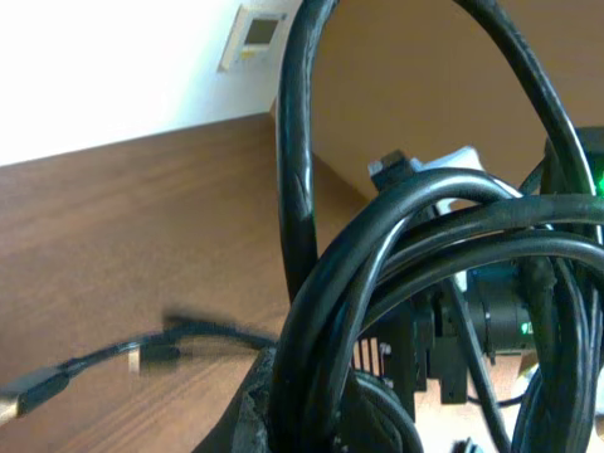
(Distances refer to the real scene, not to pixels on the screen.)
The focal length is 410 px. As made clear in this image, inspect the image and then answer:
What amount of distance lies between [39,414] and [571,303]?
480mm

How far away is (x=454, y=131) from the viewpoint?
0.815 meters

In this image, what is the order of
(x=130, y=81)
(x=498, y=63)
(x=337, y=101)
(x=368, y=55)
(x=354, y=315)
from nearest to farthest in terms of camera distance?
(x=354, y=315) < (x=130, y=81) < (x=498, y=63) < (x=368, y=55) < (x=337, y=101)

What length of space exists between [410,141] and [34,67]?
26.49 inches

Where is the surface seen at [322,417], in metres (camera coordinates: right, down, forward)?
(0.003, 0.032, 0.068)

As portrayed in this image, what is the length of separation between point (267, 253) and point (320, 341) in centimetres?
63.2

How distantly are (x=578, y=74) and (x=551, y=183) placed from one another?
626 mm

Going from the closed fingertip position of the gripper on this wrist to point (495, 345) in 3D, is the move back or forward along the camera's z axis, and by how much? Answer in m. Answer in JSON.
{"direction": "forward", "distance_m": 0.133}

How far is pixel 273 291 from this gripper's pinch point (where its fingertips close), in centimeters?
56.1

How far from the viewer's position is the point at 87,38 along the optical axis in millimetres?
551

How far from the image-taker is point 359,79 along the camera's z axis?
898 millimetres

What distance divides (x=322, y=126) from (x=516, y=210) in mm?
928

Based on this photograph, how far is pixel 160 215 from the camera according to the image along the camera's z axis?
0.652 meters

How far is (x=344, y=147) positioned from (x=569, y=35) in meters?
0.479

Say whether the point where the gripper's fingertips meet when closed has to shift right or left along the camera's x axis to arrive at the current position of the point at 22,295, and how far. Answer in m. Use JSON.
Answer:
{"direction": "left", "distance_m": 0.328}

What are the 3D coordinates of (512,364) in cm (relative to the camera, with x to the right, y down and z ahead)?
(41.5, 27.2, 79.0)

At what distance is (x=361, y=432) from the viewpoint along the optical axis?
0.195 ft

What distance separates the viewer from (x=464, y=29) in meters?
0.744

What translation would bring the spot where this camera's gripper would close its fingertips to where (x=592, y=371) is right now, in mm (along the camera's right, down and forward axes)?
(76, 5, 10)

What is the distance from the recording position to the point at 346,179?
39.01 inches

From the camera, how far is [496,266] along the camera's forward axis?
0.235m

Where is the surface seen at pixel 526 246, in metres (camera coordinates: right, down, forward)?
(0.051, 0.004, 0.092)

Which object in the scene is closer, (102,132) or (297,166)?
(297,166)

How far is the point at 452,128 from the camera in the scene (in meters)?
0.816

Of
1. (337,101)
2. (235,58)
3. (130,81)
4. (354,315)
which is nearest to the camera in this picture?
(354,315)

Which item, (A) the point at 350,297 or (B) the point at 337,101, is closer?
(A) the point at 350,297

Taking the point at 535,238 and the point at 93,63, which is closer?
the point at 535,238
